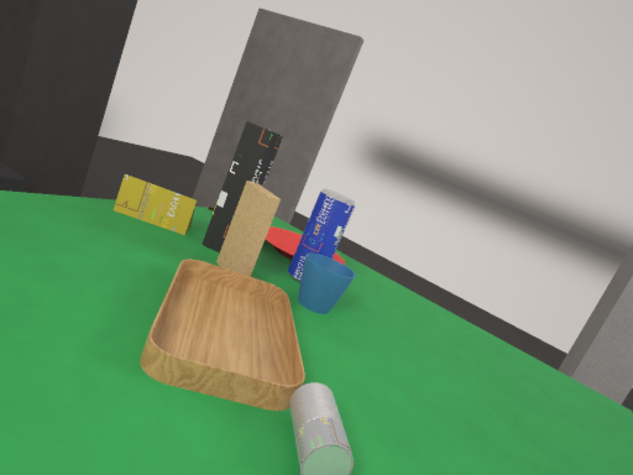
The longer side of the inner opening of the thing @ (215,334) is 19.3 centimeters.
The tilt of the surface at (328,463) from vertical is 0 deg.
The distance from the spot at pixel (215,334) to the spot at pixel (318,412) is 13.8 centimeters.
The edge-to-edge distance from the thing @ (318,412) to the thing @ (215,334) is 0.5 centimeters.
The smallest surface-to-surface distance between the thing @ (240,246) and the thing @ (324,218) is 9.2 centimeters.
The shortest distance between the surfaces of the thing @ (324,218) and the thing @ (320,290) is 2.6 centimeters.
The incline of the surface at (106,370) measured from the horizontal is 0 deg.
